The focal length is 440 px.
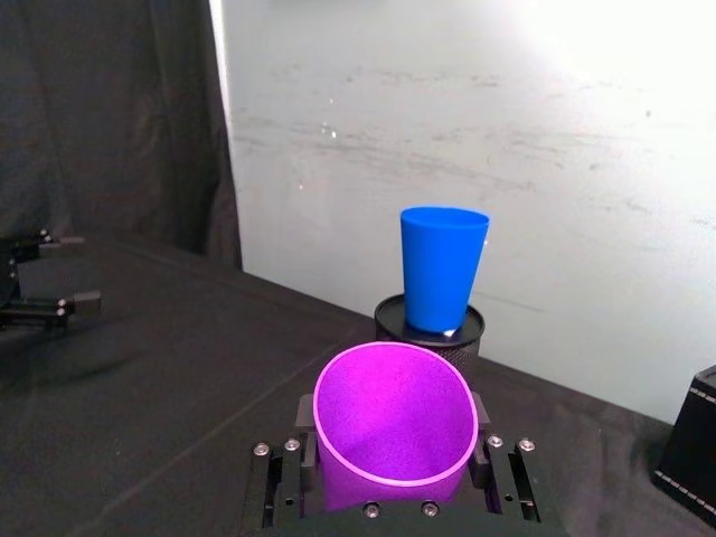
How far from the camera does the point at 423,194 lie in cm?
76.0

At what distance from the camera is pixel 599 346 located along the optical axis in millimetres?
657

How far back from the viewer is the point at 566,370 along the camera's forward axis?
2.295ft

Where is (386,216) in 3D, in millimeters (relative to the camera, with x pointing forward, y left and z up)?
(821, -55, 98)

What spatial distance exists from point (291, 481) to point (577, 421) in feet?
1.110

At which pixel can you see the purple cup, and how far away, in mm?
(394, 430), 173 mm

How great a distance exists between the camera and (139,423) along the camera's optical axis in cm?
35.3

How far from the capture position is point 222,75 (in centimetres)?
96.5

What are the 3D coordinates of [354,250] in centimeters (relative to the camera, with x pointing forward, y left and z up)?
(89.3, 0.6, 3.9)

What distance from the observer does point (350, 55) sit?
0.769 meters

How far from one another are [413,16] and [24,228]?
73.1cm

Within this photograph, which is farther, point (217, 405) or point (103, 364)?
point (103, 364)

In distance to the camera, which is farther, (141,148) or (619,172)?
(141,148)

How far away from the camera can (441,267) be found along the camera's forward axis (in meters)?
0.300

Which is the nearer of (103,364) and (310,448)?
(310,448)

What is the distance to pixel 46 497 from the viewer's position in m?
0.286

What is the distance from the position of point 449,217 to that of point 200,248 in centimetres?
81.0

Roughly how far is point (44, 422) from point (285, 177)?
27.00 inches
